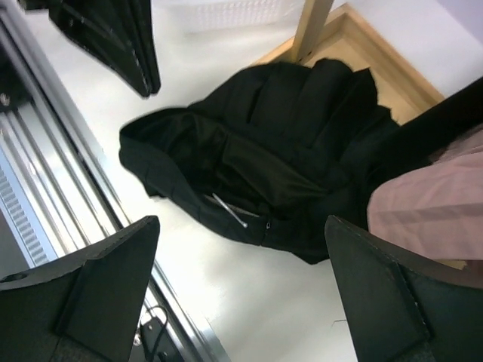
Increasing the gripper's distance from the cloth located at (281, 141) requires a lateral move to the left.
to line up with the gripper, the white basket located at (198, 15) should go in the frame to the right.
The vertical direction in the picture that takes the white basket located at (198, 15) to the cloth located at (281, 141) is down.
